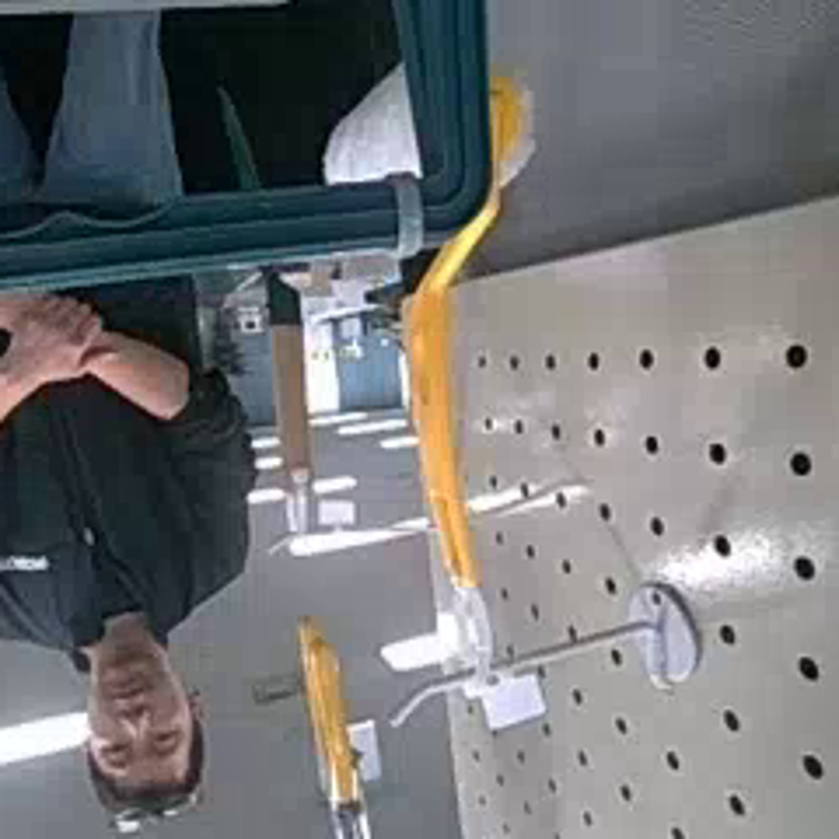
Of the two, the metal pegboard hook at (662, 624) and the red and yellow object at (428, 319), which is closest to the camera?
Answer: The red and yellow object, I think.
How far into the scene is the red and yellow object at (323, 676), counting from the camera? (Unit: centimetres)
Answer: The red and yellow object at (323, 676) sits about 39.2 centimetres away.
